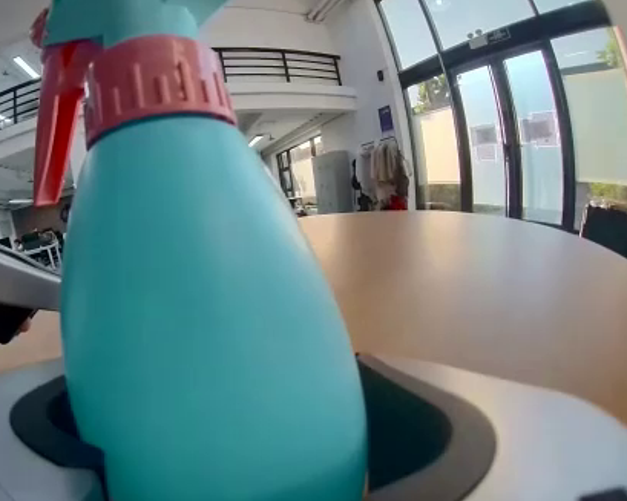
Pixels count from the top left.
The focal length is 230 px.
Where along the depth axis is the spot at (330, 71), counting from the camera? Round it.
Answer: 417 centimetres.
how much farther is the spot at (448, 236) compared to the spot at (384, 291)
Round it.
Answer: 17 centimetres.
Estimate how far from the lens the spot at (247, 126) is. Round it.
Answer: 447 centimetres.
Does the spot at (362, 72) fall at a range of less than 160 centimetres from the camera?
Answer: No.
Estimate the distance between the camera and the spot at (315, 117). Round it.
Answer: 533 centimetres.
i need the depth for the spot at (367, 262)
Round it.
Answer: 38 centimetres.
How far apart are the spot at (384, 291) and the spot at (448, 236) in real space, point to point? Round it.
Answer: 26 centimetres.
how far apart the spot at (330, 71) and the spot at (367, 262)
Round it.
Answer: 529 centimetres.
